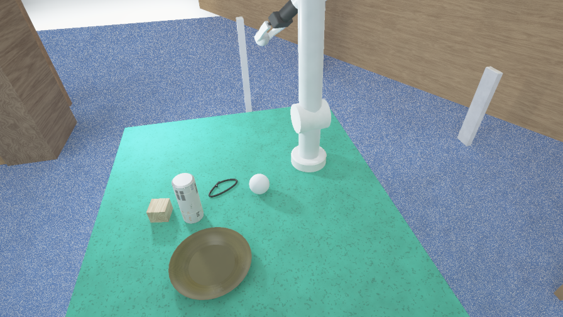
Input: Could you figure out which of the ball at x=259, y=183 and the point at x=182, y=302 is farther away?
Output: the ball at x=259, y=183
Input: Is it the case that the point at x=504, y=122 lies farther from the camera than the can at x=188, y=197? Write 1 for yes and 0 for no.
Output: 1
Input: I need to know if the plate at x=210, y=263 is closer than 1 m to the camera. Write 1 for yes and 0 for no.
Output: 1
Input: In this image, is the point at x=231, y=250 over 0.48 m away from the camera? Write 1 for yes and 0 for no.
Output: 1
